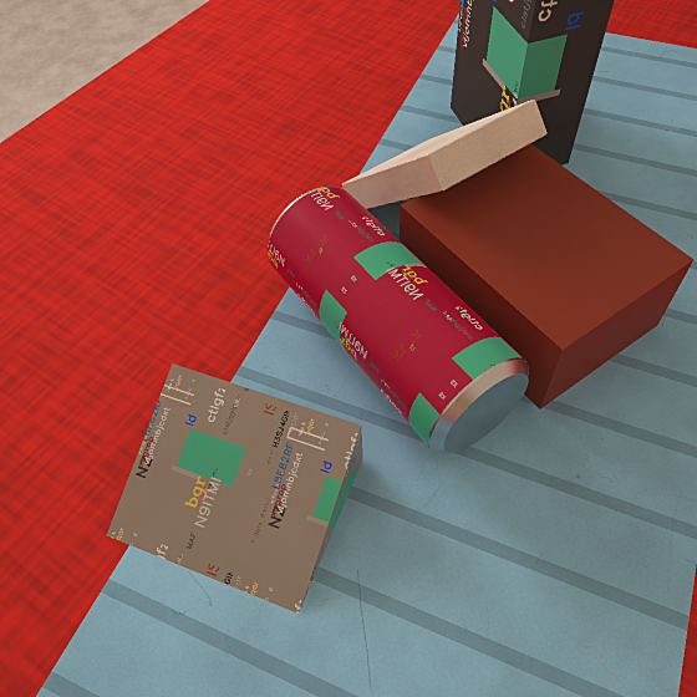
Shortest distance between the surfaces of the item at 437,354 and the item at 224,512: 0.019 m
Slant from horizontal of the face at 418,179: 90 deg
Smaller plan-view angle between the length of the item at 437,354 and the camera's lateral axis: 55 deg
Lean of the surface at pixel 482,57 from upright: 0 deg
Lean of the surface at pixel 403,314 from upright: 73 deg
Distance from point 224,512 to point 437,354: 0.107 m
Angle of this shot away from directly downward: 35 deg
